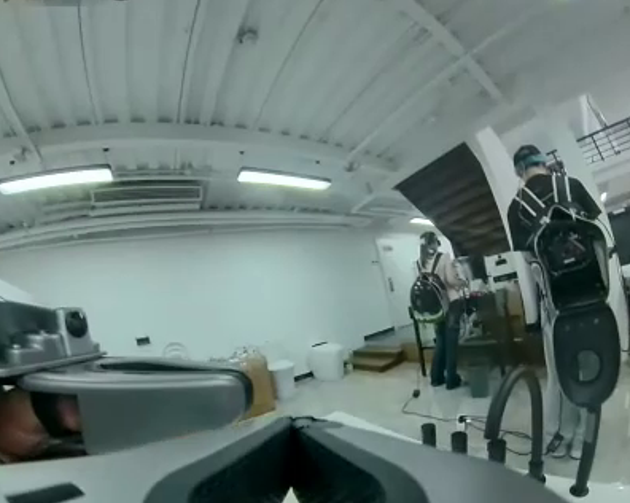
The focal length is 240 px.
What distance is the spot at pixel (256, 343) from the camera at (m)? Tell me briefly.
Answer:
Approximately 3.17 meters.
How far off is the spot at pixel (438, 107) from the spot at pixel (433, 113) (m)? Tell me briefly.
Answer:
Estimated: 0.11 meters.
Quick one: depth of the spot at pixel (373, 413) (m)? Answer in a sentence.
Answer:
I'd estimate 1.92 meters.
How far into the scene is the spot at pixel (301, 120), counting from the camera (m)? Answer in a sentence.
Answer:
Its depth is about 2.34 meters.
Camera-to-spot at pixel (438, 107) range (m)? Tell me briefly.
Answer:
Depth: 2.45 meters.
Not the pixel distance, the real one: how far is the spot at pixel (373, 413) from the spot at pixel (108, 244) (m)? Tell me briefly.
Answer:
About 3.78 meters.
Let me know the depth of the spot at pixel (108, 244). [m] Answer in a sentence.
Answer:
I'd say 2.60 meters.
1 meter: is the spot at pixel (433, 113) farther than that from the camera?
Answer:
Yes.
